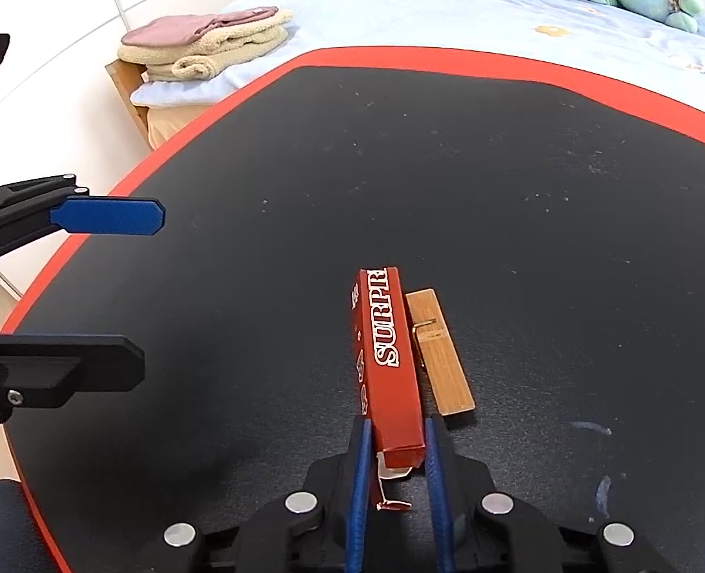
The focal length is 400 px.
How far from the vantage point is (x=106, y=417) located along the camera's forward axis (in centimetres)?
16.8

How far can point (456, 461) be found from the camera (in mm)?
92

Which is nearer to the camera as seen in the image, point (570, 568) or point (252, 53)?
point (570, 568)

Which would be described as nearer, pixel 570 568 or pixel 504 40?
pixel 570 568

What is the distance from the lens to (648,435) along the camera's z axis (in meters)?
0.105

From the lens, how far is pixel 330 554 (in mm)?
65

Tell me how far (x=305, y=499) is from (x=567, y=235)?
0.538ft

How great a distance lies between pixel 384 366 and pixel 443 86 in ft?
0.878

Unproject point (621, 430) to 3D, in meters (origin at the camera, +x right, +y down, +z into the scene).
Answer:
(0.094, 0.049, 0.109)

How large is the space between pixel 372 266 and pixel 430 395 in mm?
71

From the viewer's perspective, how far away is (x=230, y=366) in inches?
6.62

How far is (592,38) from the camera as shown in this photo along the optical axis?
0.531 metres

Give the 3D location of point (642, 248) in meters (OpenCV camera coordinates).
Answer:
(0.139, -0.023, 0.155)

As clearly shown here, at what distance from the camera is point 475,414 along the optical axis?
5.09 inches

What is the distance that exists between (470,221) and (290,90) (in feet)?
0.897

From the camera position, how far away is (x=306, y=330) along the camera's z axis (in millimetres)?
171

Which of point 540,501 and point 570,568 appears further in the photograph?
point 540,501
